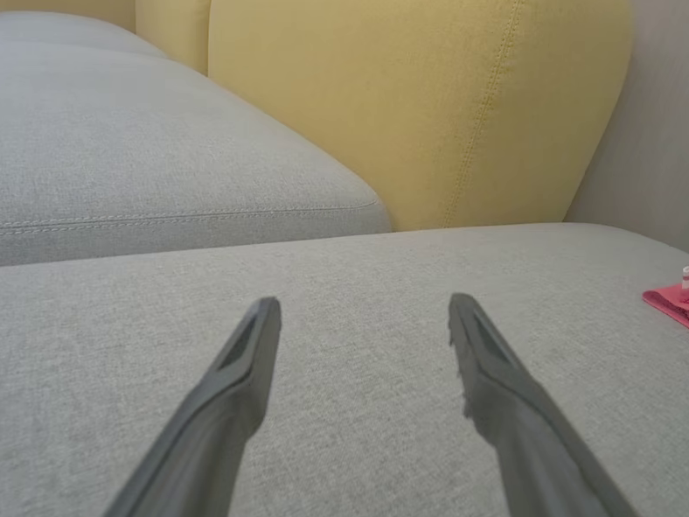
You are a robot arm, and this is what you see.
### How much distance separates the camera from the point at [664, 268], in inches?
16.2 in.

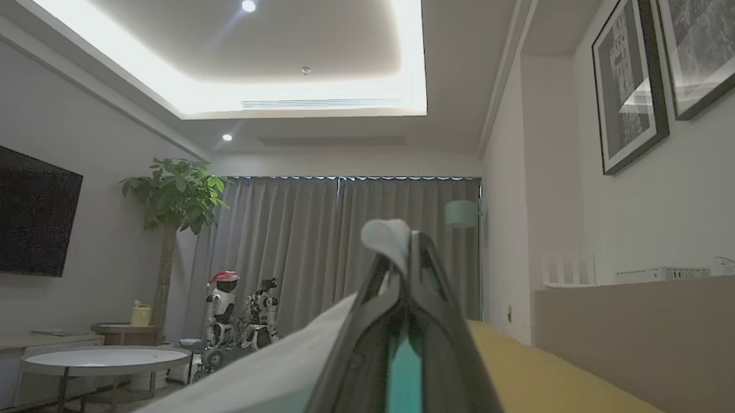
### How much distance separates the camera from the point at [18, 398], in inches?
84.2 in.

